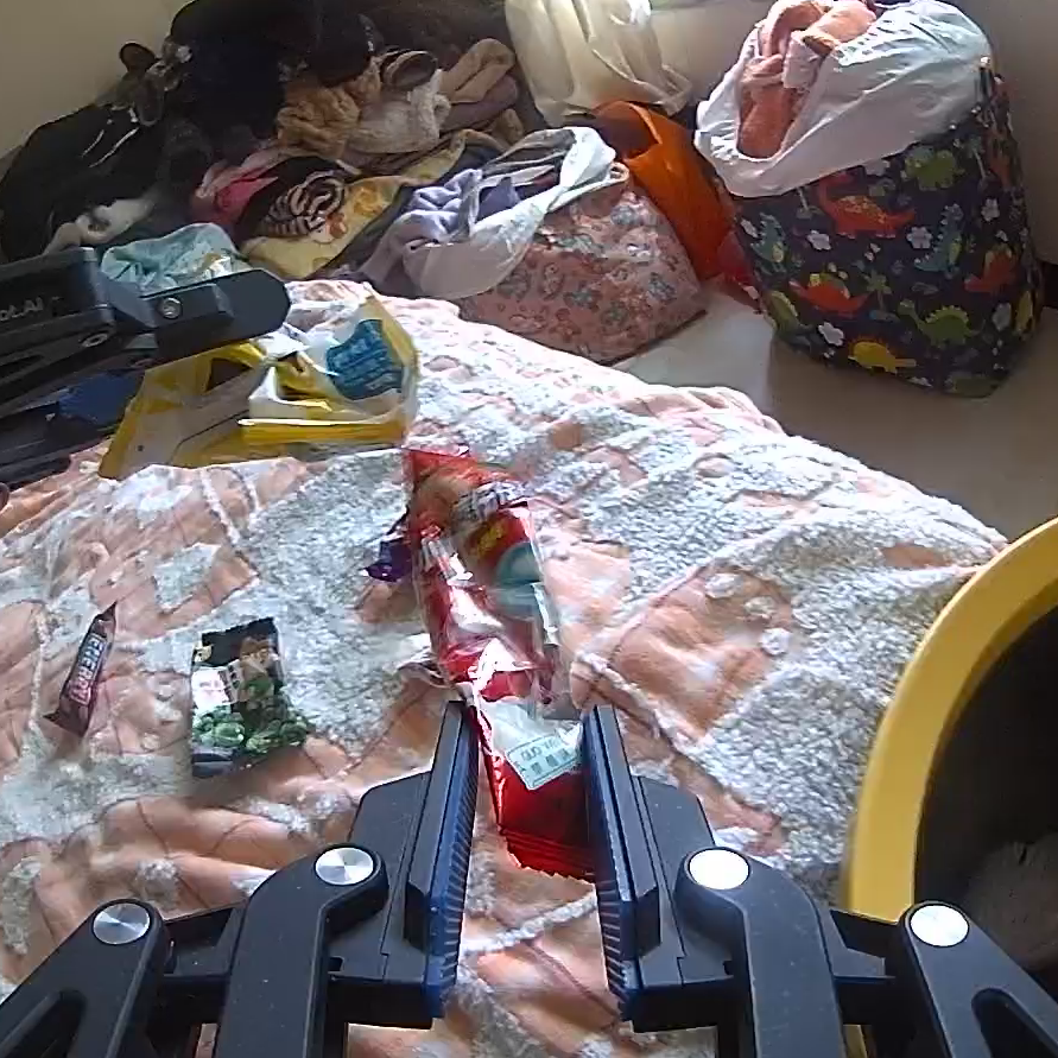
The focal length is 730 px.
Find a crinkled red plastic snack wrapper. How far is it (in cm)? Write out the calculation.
Pixel: (477, 564)
Endpoints: (446, 678), (557, 649)
Span in the image = √((557 − 446)² + (678 − 649)²) = 115 px
Real span ≈ 2.0 cm
Distance from the camera = focal length × real span ÷ span in the image = 730 × 2.0 ÷ 115 = 12.7 cm
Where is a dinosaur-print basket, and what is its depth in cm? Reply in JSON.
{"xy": [900, 264], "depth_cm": 89.6}
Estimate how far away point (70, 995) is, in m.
0.051
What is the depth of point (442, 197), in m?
1.356
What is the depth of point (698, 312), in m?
1.473
